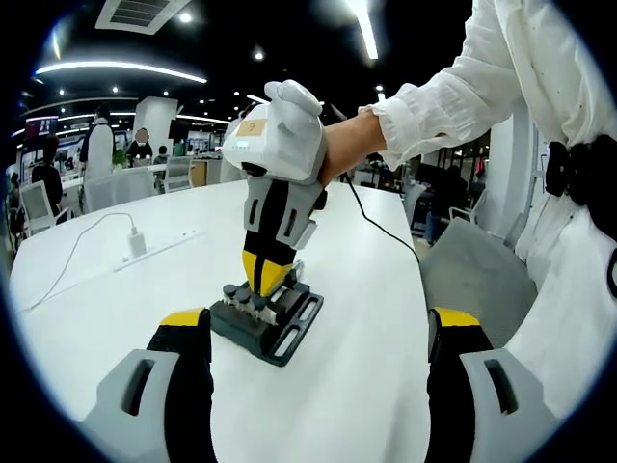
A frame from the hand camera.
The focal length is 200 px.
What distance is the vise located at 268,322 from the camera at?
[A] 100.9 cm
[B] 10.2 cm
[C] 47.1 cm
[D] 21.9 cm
[D] 21.9 cm
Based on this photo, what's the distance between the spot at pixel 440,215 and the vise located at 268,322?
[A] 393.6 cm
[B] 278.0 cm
[B] 278.0 cm
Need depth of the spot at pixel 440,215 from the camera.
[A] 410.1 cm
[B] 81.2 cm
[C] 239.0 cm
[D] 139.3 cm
[C] 239.0 cm
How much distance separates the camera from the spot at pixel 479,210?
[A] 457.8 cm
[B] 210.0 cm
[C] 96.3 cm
[B] 210.0 cm
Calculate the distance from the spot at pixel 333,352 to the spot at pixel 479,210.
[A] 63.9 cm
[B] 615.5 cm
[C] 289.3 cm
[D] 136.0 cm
[C] 289.3 cm
